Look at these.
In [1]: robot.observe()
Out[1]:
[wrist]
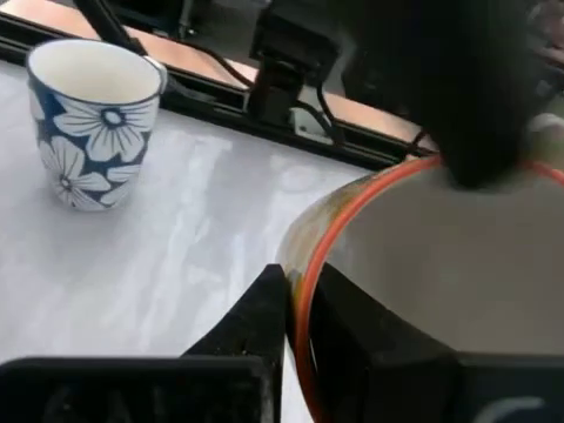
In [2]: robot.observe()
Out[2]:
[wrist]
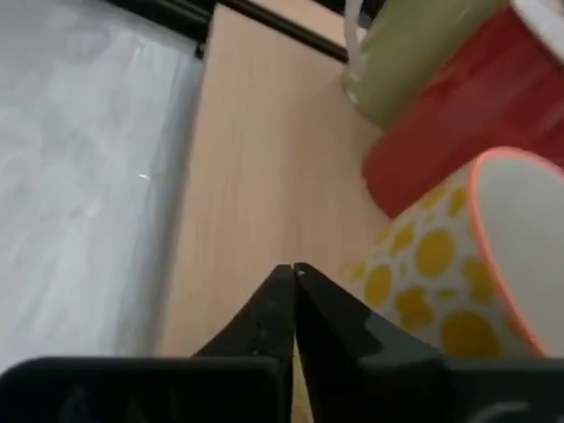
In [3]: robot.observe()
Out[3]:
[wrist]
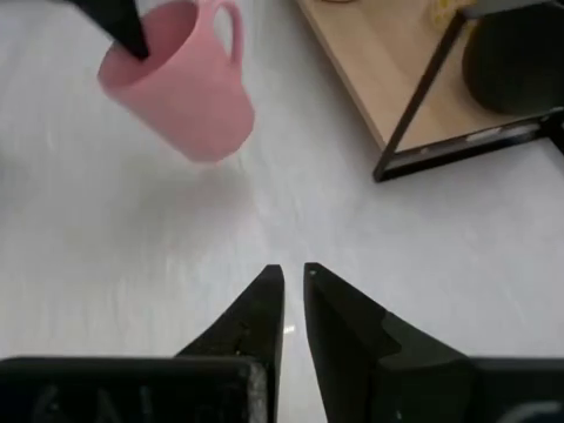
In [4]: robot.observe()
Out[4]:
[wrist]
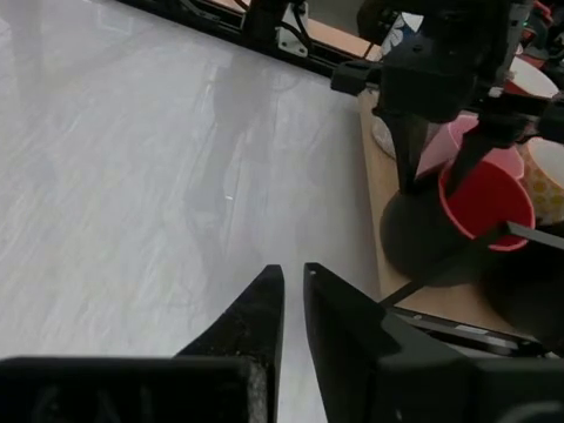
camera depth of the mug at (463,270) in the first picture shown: 5 in
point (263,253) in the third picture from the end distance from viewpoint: 7 in
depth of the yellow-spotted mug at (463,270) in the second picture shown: 3 in
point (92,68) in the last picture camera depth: 17 in
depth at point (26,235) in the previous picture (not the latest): 13 in
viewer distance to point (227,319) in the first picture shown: 3 in
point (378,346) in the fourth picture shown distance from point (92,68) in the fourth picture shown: 19 in
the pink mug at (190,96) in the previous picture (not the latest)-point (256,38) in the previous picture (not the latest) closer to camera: The pink mug at (190,96) in the previous picture (not the latest)
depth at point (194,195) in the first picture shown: 13 in
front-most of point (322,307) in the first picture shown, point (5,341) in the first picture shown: Point (322,307) in the first picture shown
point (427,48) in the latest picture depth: 9 in
